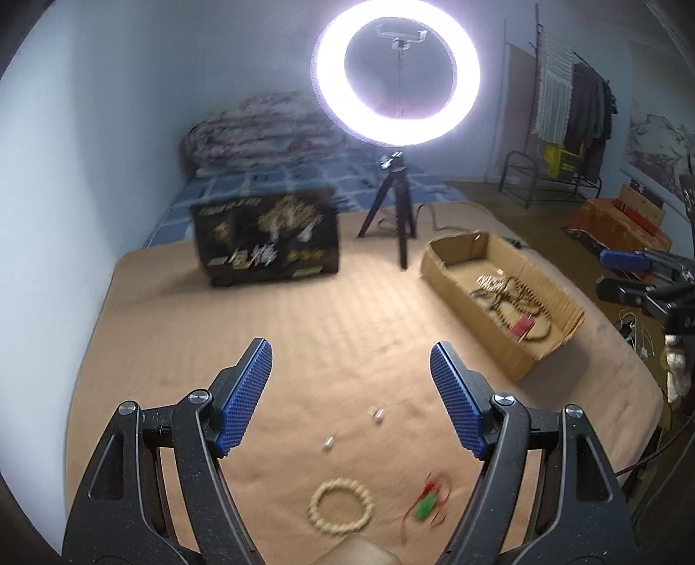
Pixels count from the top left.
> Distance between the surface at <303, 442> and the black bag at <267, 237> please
29.8 cm
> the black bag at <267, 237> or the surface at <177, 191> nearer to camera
the black bag at <267, 237>
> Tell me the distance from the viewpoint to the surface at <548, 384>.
27.0 cm
